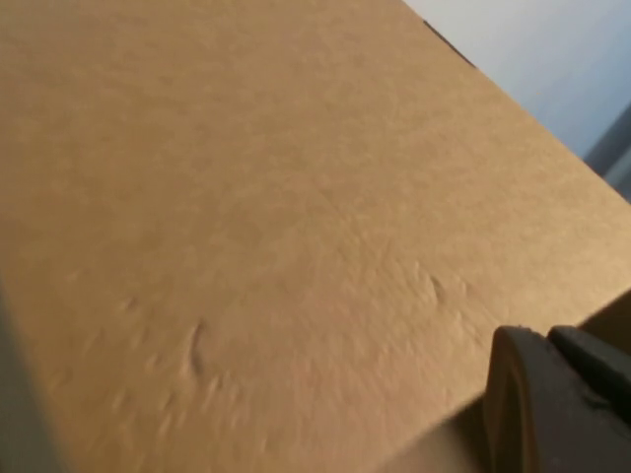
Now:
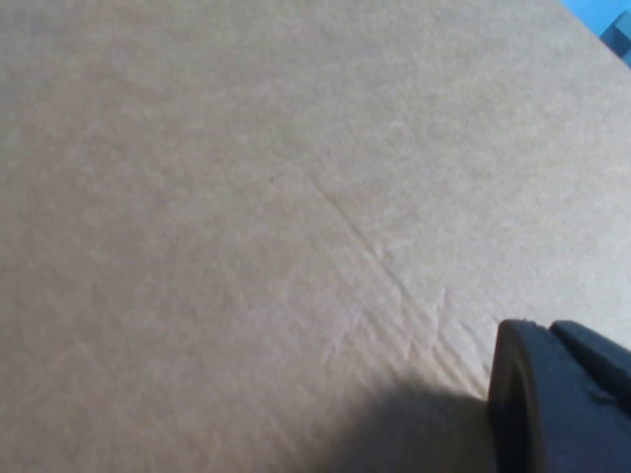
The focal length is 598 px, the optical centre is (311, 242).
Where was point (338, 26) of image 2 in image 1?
[338, 106]
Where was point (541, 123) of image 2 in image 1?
[468, 163]
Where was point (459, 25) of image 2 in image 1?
[419, 105]
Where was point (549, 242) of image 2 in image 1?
[460, 227]
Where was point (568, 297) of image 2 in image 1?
[467, 256]
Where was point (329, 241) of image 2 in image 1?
[323, 217]
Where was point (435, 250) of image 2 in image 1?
[384, 226]
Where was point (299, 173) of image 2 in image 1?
[308, 183]
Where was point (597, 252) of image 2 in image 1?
[493, 235]
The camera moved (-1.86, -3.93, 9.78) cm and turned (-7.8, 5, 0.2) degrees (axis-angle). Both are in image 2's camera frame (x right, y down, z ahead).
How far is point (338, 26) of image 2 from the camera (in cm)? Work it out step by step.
In image 1: (338, 106)
Lens distortion: small
With the camera's turn undone = (338, 106) rotated by (7.8, -5, -0.2) degrees = (285, 17)
Disparity in x = 285 - 338 = -53 px
Pixels from centre = 285 - 311 = -26 px
Depth = (focal length * move right - pixels from centre * move ahead) / disparity = (598 * (-1.86) - (-26) * 9.78) / (-53) = (-1112.28 - (-254.28)) / (-53) = -858 / (-53) = 16.2 cm
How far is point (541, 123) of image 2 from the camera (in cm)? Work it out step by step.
In image 1: (468, 163)
Lens distortion: small
With the camera's turn undone = (468, 163) rotated by (7.8, -5, -0.2) degrees = (416, 80)
Disparity in x = 416 - 541 = -125 px
Pixels from centre = 416 - 311 = 105 px
Depth = (focal length * move right - pixels from centre * move ahead) / disparity = (598 * (-1.86) - 105 * 9.78) / (-125) = (-1112.28 - 1026.9) / (-125) = -2139.18 / (-125) = 17.1 cm
